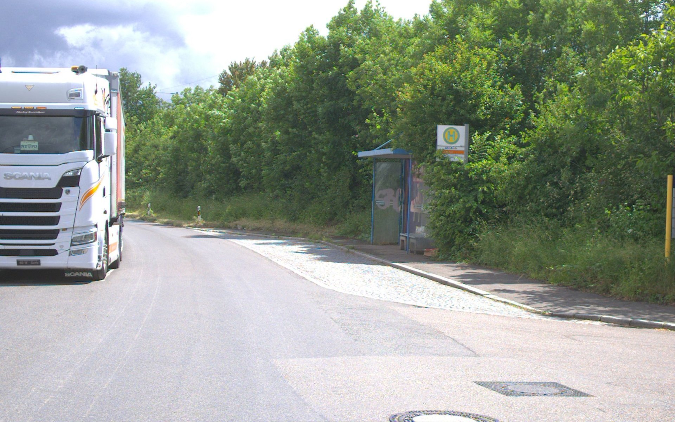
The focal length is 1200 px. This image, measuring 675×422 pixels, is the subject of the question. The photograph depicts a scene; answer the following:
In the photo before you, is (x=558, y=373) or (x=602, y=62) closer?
(x=558, y=373)

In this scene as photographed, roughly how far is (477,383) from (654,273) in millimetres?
11225

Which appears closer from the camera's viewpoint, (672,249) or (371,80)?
(672,249)

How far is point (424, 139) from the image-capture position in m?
32.2

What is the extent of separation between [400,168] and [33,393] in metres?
28.6

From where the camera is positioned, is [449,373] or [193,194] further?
[193,194]

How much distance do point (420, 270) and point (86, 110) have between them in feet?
29.4

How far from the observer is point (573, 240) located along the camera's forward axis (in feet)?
84.6

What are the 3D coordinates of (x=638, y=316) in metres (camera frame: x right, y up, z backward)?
(4.60, -1.65, -18.31)

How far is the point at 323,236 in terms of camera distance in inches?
1648

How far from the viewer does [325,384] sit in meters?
10.3

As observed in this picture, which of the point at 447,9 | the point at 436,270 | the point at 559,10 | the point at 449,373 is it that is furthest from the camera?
the point at 447,9

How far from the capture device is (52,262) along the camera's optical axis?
70.0ft

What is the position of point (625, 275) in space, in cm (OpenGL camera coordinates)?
(513, -122, -2130)

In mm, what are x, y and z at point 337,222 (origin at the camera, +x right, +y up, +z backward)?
(79, -651, -49286)

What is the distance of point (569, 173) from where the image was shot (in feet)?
92.5

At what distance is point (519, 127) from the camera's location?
30987 millimetres

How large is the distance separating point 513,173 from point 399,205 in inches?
360

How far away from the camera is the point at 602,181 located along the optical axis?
90.4 feet

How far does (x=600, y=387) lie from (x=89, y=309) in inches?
321

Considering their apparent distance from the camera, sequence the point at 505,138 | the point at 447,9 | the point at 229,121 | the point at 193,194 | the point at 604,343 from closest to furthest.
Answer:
1. the point at 604,343
2. the point at 505,138
3. the point at 447,9
4. the point at 229,121
5. the point at 193,194

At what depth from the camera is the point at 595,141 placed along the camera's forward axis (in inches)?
1022

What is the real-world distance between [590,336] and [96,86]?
1053 cm
